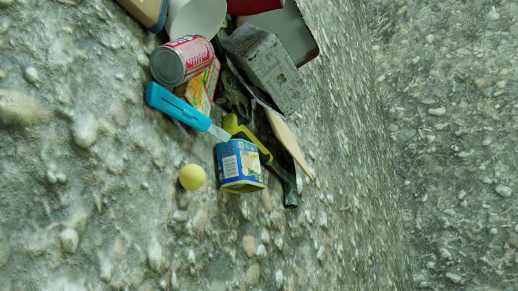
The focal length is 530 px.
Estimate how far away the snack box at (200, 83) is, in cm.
92.3
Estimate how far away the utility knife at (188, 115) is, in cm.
84.8
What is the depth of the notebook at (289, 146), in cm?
121.4
